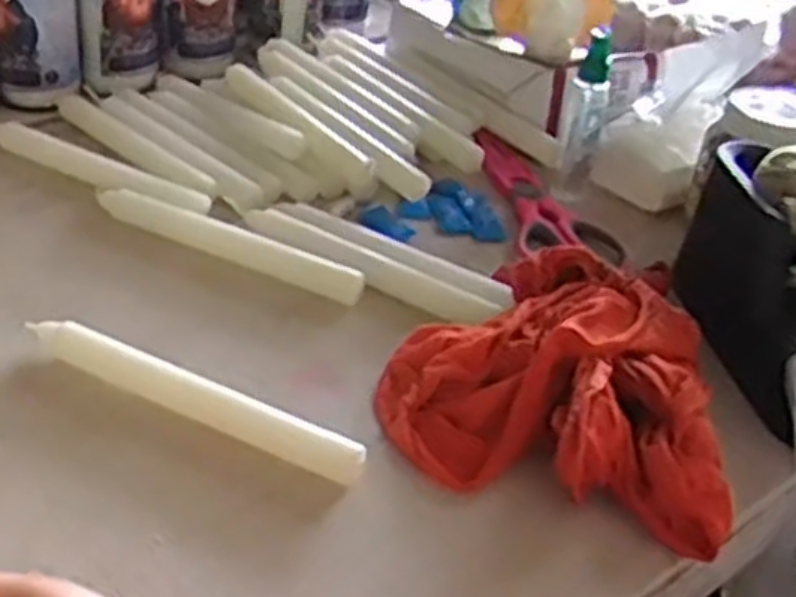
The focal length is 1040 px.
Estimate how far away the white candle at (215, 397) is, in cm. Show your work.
Endpoints: (27, 322), (365, 470)
Actual size: about 20.3 cm
Size in the image = sqrt((365 - 27)^2 + (470 - 322)^2) = 369 px
Depth = focal length * actual size / size in the image = 1040 * 20.3 / 369 = 57.2 cm
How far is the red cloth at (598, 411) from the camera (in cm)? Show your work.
Endpoints: (374, 402), (710, 402)
Actual size: about 19.1 cm
Size in the image = 710 - 374 = 336 px
Depth = focal length * actual size / size in the image = 1040 * 19.1 / 336 = 59.1 cm
